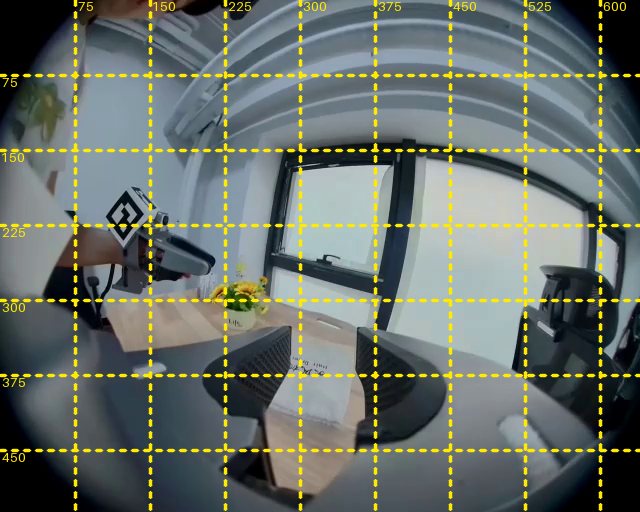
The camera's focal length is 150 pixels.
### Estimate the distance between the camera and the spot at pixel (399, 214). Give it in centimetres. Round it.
about 74 cm

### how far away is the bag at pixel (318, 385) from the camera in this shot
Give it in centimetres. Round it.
about 30 cm

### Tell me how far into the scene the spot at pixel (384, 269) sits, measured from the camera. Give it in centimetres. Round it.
about 82 cm

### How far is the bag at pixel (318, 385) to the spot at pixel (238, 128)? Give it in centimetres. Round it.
about 180 cm

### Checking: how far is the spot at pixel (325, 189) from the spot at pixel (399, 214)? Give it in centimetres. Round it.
about 55 cm

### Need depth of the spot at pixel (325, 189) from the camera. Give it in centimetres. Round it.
about 104 cm

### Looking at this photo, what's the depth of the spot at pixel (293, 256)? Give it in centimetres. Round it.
about 115 cm

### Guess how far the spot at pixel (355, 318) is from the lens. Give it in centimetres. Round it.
about 94 cm

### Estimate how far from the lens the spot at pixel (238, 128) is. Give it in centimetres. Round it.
about 103 cm

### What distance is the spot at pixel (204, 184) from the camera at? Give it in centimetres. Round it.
about 116 cm

